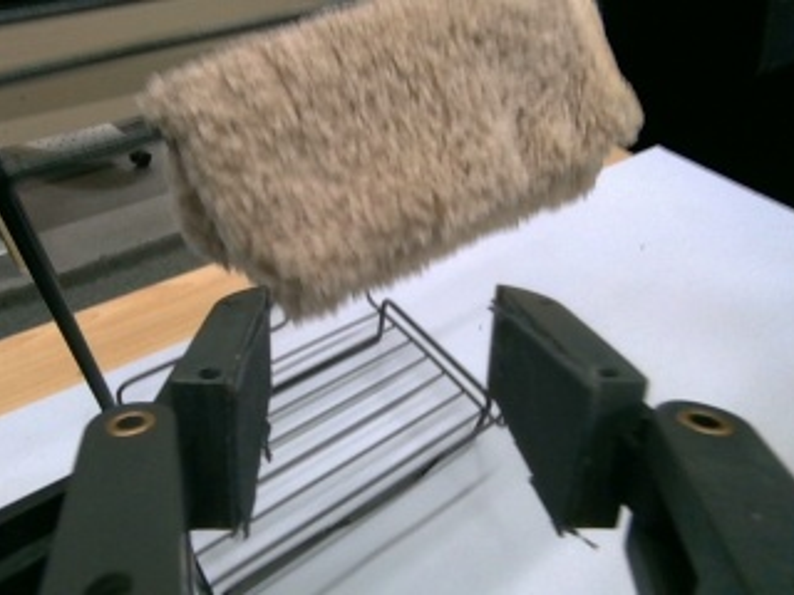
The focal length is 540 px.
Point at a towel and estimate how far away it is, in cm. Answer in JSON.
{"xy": [383, 137], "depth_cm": 13.4}
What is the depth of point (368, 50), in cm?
13.2
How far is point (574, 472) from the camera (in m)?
0.073
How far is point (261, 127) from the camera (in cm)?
12.6
